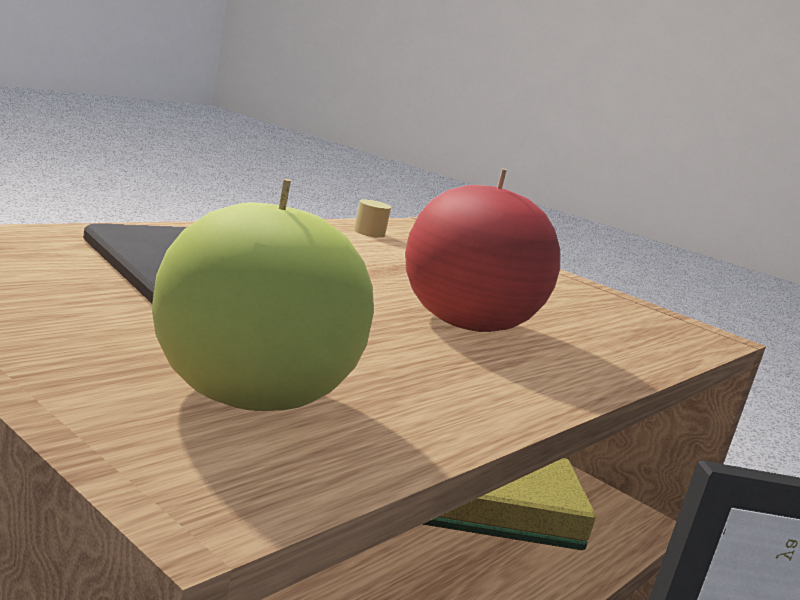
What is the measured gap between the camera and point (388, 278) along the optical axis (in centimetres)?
49.3

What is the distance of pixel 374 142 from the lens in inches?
170.82

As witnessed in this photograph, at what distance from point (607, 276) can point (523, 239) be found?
2339 millimetres

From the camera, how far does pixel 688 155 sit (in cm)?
346.7

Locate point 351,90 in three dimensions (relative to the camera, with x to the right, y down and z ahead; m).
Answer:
(-0.258, -1.114, 4.378)

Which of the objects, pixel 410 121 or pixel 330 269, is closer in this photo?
pixel 330 269

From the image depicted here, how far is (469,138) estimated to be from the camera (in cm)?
402.7

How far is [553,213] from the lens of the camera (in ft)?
12.152

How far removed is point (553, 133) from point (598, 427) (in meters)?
3.578

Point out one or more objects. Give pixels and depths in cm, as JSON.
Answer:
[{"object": "cap", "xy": [372, 218], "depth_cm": 58.6}]

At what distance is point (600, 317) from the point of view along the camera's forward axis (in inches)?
20.11

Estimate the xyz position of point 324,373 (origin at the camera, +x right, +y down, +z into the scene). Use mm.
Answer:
(-25, 24, 269)

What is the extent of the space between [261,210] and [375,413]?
0.088 meters

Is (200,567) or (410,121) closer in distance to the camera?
(200,567)

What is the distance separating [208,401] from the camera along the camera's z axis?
289 millimetres

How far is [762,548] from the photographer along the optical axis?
0.224 m

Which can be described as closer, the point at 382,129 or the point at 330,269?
the point at 330,269

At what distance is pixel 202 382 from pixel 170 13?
467.0cm
